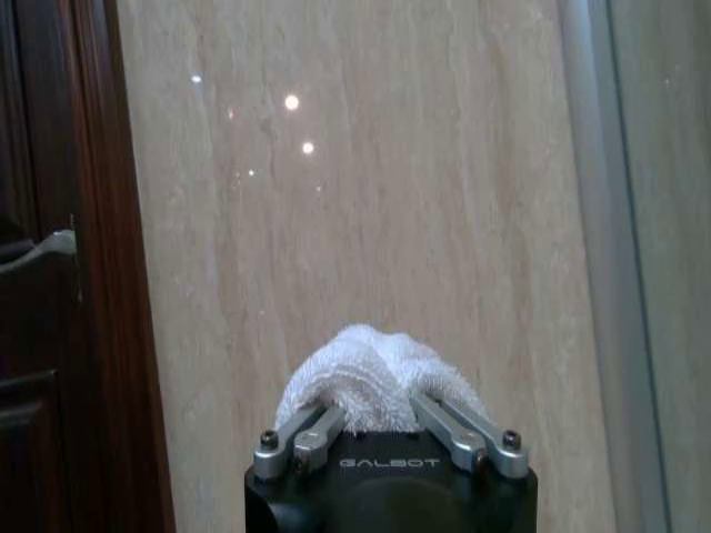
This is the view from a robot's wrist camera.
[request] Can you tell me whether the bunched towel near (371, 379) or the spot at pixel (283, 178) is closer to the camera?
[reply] It's the bunched towel near (371, 379).
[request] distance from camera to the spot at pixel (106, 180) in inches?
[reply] Roughly 15.1 inches.
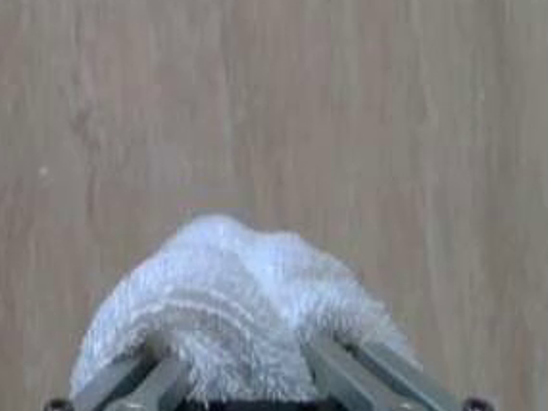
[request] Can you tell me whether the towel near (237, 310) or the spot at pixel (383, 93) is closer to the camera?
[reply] It's the towel near (237, 310).
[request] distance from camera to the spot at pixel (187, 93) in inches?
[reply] Roughly 15.3 inches.
